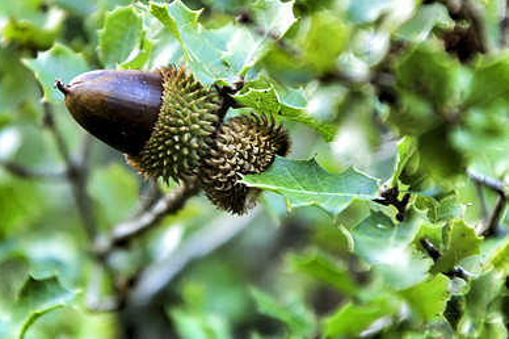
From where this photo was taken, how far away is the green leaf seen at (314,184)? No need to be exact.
~0.20 m

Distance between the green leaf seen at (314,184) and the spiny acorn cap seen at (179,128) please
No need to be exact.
~0.03 m

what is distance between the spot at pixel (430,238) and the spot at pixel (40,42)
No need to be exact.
~0.11 m

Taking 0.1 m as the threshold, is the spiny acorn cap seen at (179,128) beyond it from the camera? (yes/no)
yes

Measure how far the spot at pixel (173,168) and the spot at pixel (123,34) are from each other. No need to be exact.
~0.03 m

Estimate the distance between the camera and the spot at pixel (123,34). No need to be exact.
~0.22 m

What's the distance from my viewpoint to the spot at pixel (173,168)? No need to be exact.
~0.20 m

